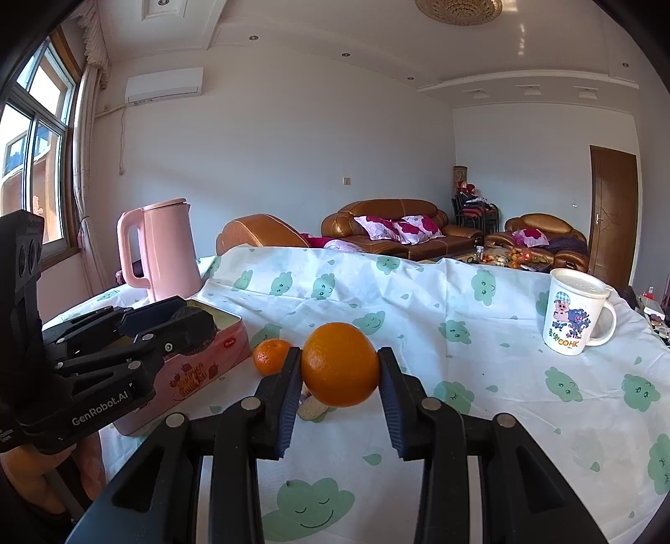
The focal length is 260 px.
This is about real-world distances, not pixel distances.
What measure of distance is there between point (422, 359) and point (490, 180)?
4.616m

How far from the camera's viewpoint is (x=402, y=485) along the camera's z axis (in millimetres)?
136

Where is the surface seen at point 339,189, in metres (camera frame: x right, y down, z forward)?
(0.016, -1.194, 2.942)

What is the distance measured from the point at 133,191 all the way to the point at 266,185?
1.397 metres

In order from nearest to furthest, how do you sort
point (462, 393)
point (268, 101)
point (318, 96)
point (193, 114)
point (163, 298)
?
1. point (462, 393)
2. point (163, 298)
3. point (193, 114)
4. point (268, 101)
5. point (318, 96)

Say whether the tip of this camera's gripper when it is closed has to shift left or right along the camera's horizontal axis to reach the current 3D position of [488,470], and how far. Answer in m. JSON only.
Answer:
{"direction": "right", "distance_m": 0.043}

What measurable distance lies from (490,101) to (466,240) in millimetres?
2748

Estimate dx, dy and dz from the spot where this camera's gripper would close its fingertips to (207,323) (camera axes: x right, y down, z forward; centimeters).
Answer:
(-8.6, -1.4, 2.2)

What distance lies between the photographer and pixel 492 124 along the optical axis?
317.6 centimetres

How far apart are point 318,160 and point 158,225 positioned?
263.0 centimetres

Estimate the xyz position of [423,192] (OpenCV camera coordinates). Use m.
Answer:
(1.361, -1.518, 3.722)

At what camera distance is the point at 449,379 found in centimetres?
22.9

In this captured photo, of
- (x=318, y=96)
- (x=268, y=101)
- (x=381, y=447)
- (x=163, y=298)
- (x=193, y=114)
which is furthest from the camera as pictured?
(x=318, y=96)

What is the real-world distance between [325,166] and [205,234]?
1.546m

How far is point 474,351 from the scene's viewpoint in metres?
0.278

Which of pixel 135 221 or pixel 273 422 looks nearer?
pixel 273 422

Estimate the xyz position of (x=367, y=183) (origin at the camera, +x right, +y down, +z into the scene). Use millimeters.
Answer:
(375, -1362, 3131)

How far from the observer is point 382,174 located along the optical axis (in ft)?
10.570

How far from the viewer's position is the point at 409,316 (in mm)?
362

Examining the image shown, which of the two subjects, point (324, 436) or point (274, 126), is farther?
point (274, 126)

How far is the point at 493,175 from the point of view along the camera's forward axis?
3529 mm

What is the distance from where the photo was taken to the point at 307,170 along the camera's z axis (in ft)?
8.708

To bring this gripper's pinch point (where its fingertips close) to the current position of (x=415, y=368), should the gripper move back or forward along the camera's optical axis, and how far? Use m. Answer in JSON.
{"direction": "forward", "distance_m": 0.132}

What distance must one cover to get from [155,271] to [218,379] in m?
0.349

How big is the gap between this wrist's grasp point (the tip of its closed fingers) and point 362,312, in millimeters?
279

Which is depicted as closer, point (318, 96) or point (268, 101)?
point (268, 101)

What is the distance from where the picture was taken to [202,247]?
226.5cm
